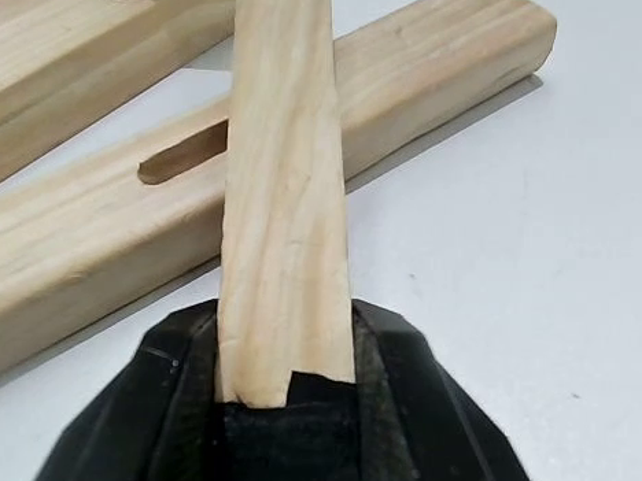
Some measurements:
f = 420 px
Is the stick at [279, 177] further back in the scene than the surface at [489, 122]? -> no
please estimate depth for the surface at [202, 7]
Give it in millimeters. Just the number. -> 172
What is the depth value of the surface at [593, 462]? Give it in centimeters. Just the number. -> 7.9
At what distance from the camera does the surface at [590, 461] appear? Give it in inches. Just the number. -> 3.1
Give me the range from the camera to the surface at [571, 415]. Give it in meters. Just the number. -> 0.084
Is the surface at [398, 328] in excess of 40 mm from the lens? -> yes
